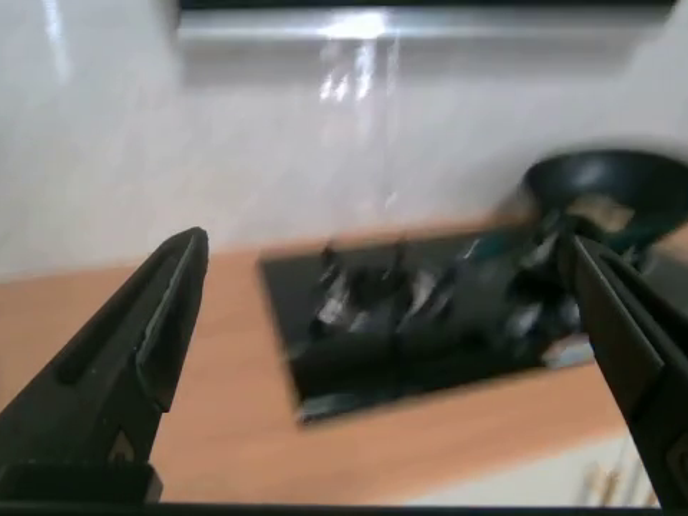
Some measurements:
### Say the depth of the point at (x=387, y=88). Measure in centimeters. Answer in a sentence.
From the lens, the point at (x=387, y=88) is about 82.6cm away.

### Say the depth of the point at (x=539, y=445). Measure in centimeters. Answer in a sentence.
From the lens, the point at (x=539, y=445) is about 44.4cm away.

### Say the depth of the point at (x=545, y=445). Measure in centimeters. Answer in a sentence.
From the lens, the point at (x=545, y=445) is about 44.4cm away.

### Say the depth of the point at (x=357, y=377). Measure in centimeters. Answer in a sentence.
From the lens, the point at (x=357, y=377) is about 51.8cm away.

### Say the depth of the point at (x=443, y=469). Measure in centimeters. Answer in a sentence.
From the lens, the point at (x=443, y=469) is about 42.3cm away.

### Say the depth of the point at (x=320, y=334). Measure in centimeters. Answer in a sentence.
From the lens, the point at (x=320, y=334) is about 58.5cm away.

